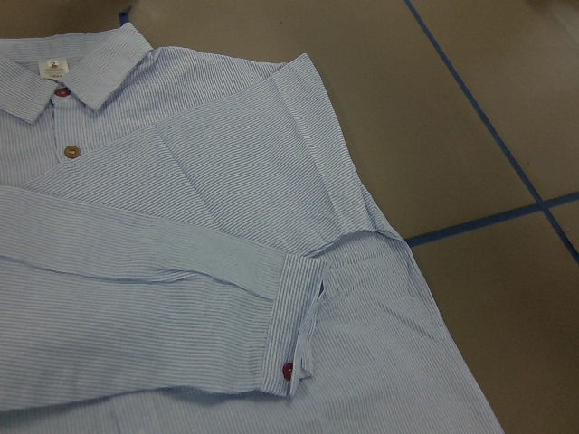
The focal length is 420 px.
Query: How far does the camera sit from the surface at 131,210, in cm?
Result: Approximately 36.1 cm.
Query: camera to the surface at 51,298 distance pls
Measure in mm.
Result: Approximately 314 mm.
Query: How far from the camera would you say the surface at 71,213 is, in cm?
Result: Approximately 34.8 cm.
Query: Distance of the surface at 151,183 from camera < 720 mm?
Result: Yep.
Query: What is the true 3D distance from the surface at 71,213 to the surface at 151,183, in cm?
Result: Approximately 7.0 cm.
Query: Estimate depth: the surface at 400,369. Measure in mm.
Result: Approximately 352 mm.
